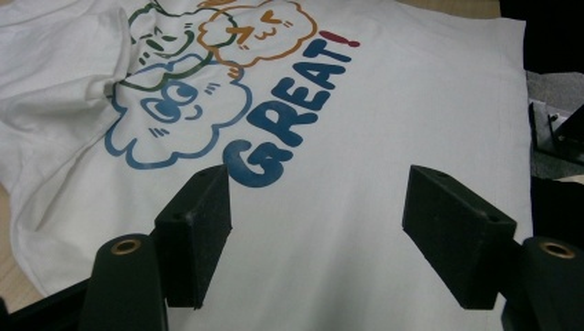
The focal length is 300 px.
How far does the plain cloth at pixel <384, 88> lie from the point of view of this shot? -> 217 mm.
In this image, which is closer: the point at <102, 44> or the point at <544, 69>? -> The point at <102, 44>.
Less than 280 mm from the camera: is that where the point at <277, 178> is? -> Yes.
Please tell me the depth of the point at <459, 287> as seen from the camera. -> 76 mm.
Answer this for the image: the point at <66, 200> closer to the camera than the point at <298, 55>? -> Yes.
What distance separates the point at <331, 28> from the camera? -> 261 mm.
